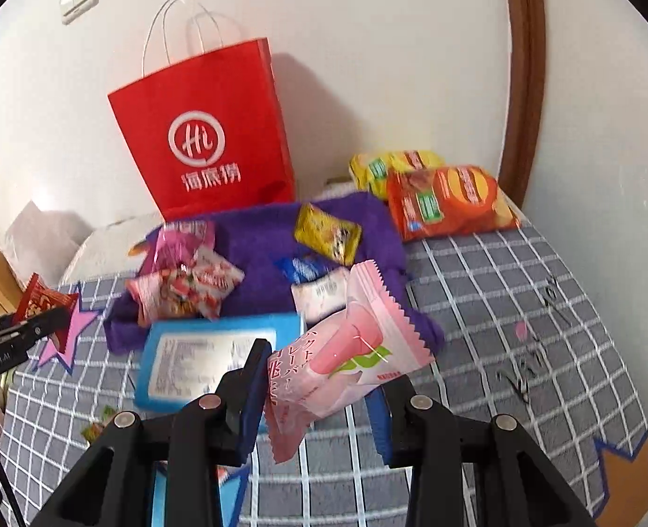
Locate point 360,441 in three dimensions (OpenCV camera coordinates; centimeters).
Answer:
(3.1, 14.7, 20.5)

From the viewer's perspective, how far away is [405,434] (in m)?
0.065

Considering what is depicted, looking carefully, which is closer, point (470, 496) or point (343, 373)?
point (343, 373)

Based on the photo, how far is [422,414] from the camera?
0.224ft

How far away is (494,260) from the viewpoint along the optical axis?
0.332 m

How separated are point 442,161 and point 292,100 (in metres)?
0.274

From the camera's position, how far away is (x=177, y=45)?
327 mm

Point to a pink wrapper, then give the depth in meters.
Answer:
(342, 353), 0.082 meters

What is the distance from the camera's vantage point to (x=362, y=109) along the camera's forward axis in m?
0.453

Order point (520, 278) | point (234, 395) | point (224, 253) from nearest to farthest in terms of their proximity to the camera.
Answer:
point (234, 395), point (520, 278), point (224, 253)

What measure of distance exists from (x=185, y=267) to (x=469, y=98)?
56.5 centimetres

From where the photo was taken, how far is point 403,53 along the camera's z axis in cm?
38.3

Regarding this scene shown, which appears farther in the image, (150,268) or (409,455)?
(150,268)

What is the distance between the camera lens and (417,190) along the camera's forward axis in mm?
363

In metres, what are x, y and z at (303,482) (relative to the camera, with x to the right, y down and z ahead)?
(-0.015, 0.176, 0.184)

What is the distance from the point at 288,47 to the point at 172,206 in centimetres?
32.2

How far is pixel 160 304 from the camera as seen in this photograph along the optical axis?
0.286 m

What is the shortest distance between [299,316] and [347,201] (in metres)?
0.215
